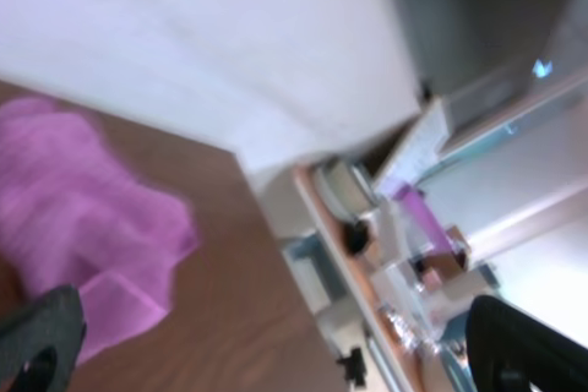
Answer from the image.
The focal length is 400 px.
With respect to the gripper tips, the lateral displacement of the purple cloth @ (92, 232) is 15 centimetres left.
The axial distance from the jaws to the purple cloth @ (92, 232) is 20 centimetres.
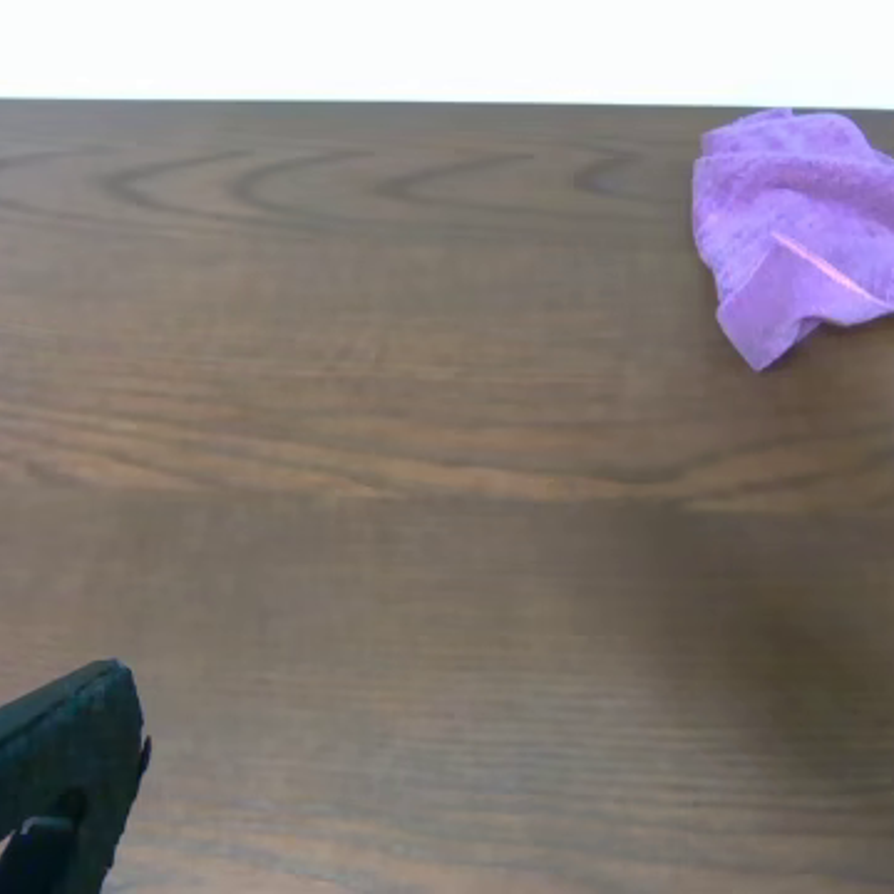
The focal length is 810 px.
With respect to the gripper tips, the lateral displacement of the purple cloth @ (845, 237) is 18 centimetres right.
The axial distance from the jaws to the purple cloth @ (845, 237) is 41 centimetres.
